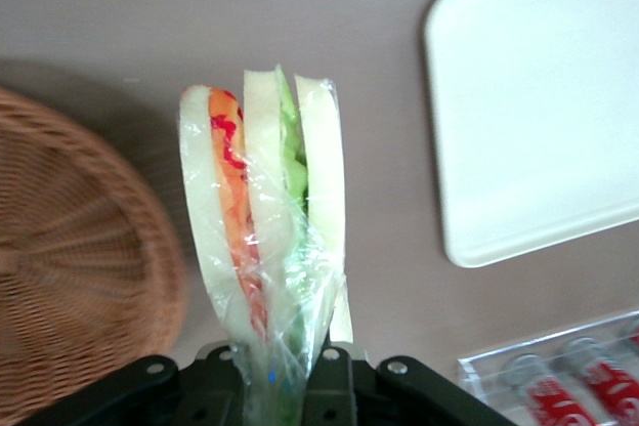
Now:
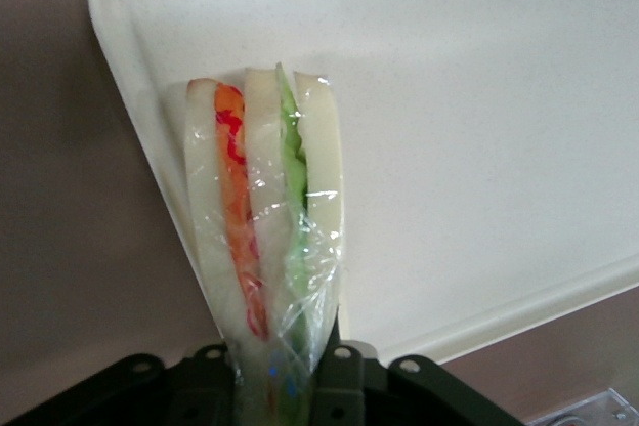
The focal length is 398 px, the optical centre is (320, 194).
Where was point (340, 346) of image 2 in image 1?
on the gripper
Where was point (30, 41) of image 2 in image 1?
[392, 39]
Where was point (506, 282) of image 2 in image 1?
[606, 189]
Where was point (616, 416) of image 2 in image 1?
out of view
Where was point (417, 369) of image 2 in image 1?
on the gripper
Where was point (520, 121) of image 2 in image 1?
[620, 79]
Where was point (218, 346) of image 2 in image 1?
on the gripper
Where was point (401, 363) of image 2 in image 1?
on the gripper
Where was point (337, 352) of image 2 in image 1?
on the gripper
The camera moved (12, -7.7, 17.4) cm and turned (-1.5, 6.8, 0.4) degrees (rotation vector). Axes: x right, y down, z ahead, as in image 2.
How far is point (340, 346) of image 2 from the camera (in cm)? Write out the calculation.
In image 1: it moves with the camera, so can't triangulate
Estimated depth ≈ 12.1 cm
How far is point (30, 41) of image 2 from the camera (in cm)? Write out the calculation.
In image 1: (392, 39)
Lens distortion: small
With the camera's turn undone = (392, 39) rotated by (1.5, -6.8, -0.4) degrees = (343, 29)
Shift in x = 343 − 30 = 313 px
Pixels from centre = 343 − 320 = 23 px
Depth = (focal length × move right − pixels from centre × move ahead) / shift = (398 × 12 − 23 × 17.4) / 313 = (4776 − 400.2) / 313 = 4375.8 / 313 = 14.0 cm
